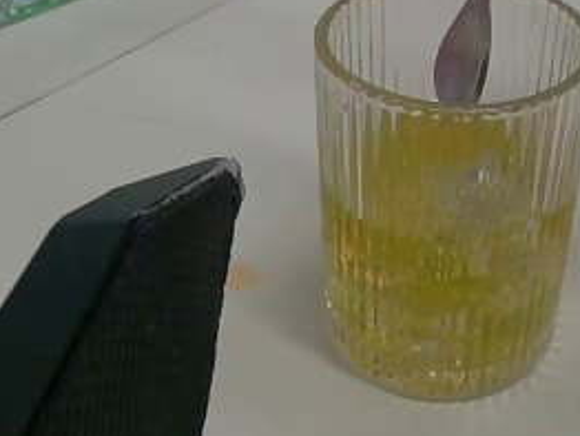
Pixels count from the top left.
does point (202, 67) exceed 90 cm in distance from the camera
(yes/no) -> no
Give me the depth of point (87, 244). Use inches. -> roughly 3.1 in
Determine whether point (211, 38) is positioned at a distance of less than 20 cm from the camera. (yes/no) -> no
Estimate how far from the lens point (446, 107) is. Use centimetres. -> roughly 19.2 cm
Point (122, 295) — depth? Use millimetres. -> roughly 74 mm
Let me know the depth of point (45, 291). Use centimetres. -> roughly 7.4 cm
